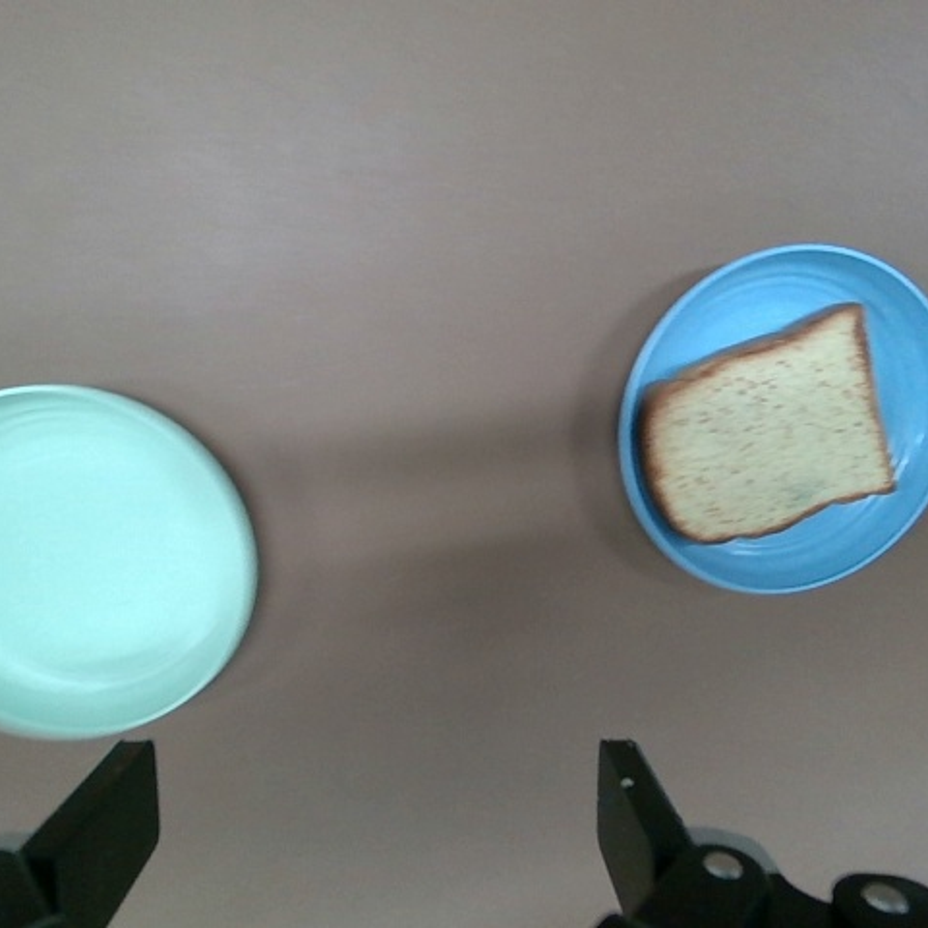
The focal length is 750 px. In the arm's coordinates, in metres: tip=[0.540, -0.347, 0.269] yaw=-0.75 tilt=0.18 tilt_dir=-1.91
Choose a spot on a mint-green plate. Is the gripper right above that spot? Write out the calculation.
Mint-green plate: pixel (58, 561)
Where the gripper would land: (374, 464)
Error right in the image ≈ -0.178 m
Error up in the image ≈ -0.047 m
Image right, in the arm's axes = (cos(yaw), sin(yaw)) = (cos(-0.75), sin(-0.75)) = (0.732, -0.682)
Image up, in the arm's axes = (-sin(yaw), cos(yaw)) = (0.682, 0.732)
Move = error right · image right + error up · image up = -0.178 · (0.732, -0.682) + (-0.047) · (0.682, 0.732) = (-0.162, 0.087) m
Goal = tip + move = (0.540, -0.347) + (-0.162, 0.087) = (0.378, -0.260) m
Length of the move = √((-0.162)² + 0.087²) = 0.184 m
Lined up (within 0.02 m)? 0.184 ≥ 0.02, so no
